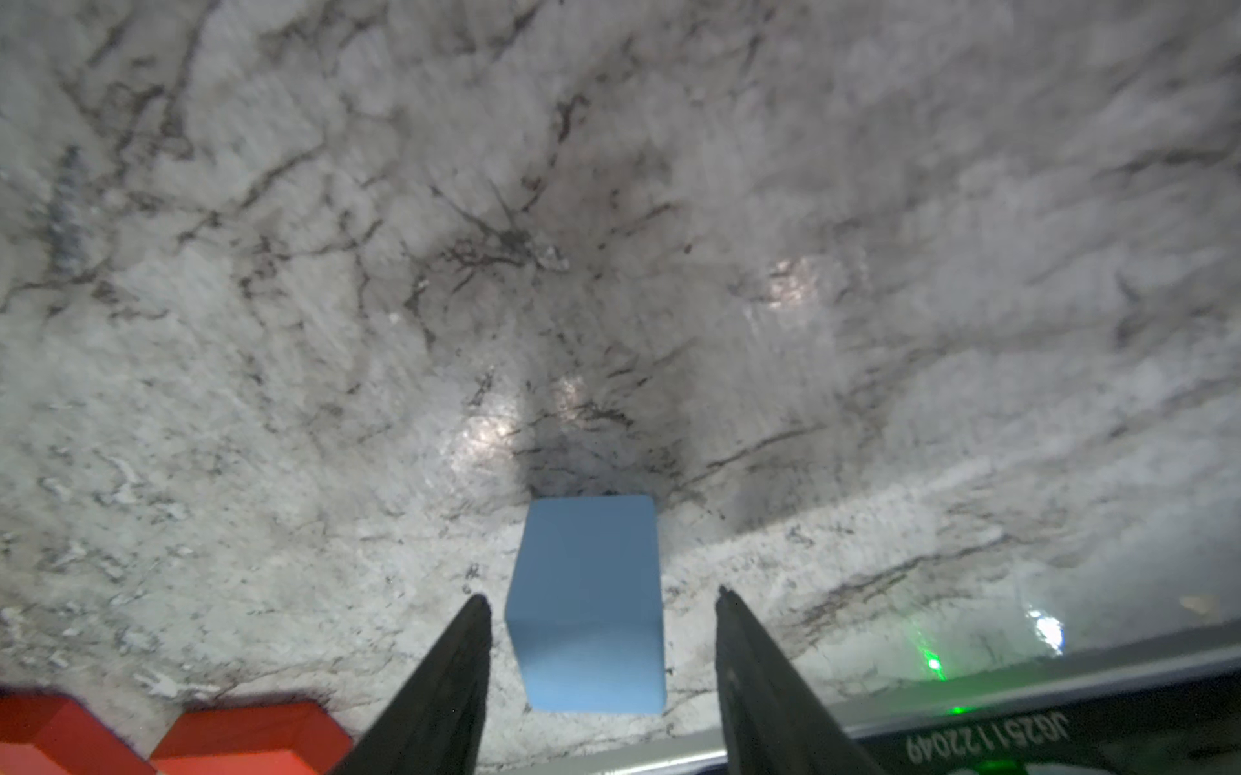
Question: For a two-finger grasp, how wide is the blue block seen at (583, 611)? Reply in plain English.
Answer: The physical width of the blue block seen at (583, 611) comes out to 1.1 in.

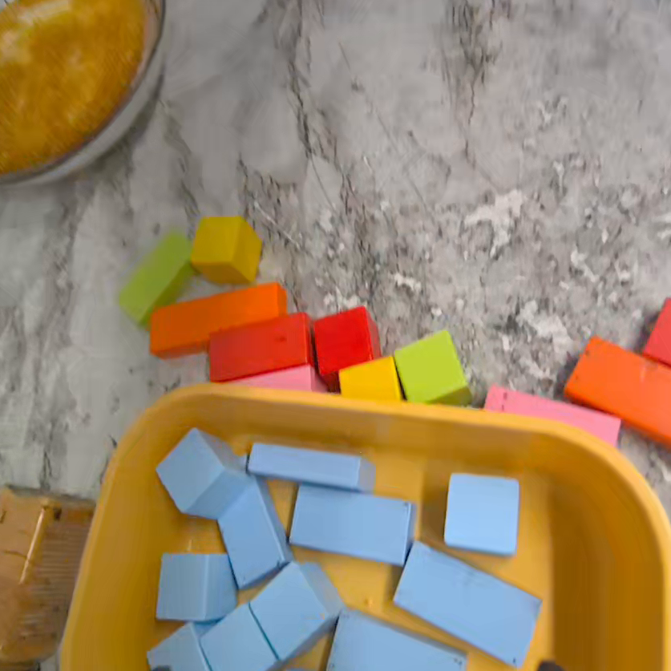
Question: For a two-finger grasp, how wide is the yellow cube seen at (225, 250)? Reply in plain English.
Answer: The physical width of the yellow cube seen at (225, 250) comes out to 1.6 in.

